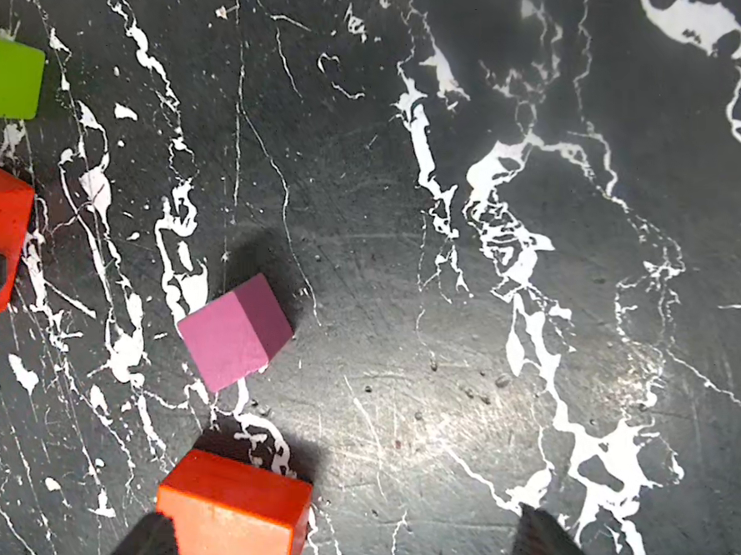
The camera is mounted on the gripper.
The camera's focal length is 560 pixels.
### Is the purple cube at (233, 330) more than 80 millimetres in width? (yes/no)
no

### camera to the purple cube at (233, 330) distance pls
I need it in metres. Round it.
0.21 metres

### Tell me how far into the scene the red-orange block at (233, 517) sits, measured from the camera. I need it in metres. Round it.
0.22 metres

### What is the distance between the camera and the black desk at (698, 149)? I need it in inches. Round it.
8 inches

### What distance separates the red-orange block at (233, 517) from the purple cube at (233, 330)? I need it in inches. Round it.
3 inches

